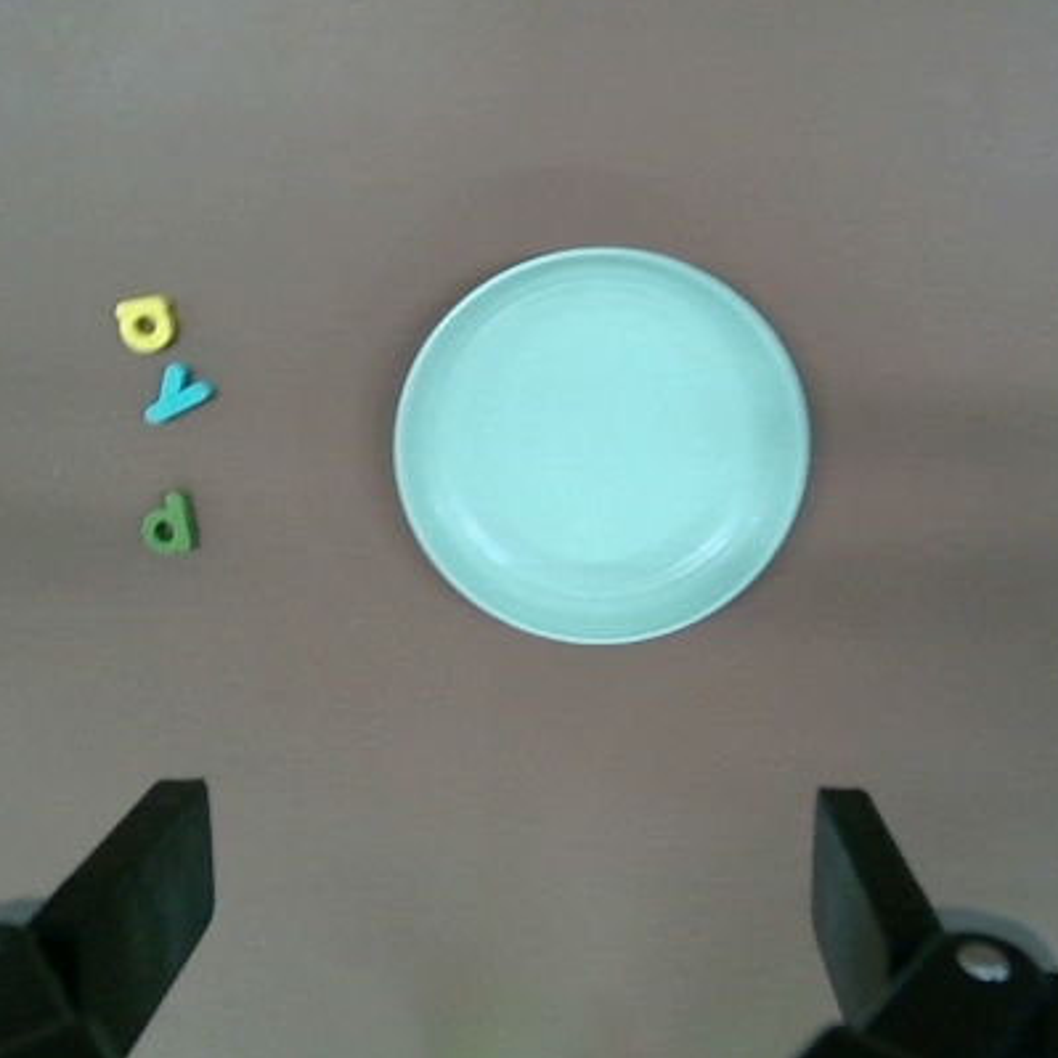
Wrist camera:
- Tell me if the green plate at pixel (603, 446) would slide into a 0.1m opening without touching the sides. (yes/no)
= No.
